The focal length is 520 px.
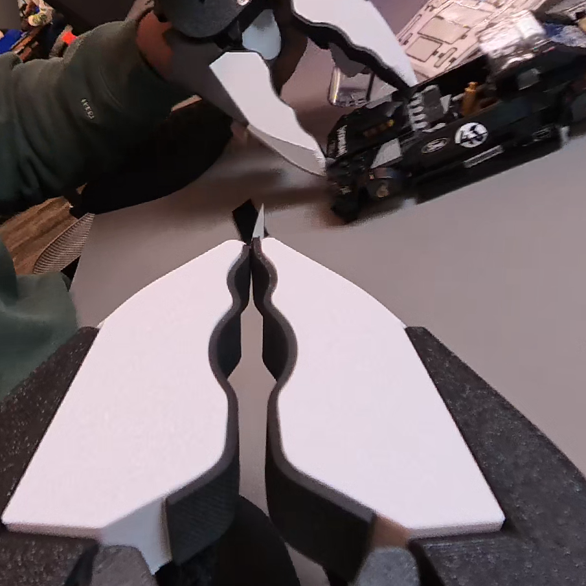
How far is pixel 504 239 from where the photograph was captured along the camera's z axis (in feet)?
0.73

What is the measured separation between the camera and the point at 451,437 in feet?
0.26

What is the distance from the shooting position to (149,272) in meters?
0.36

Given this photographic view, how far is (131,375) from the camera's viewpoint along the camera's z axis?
84 mm

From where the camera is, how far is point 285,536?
78 mm

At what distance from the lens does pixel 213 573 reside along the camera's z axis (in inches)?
6.80

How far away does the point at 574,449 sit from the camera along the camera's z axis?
160 millimetres

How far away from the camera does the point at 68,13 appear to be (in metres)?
1.03

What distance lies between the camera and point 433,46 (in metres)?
0.35
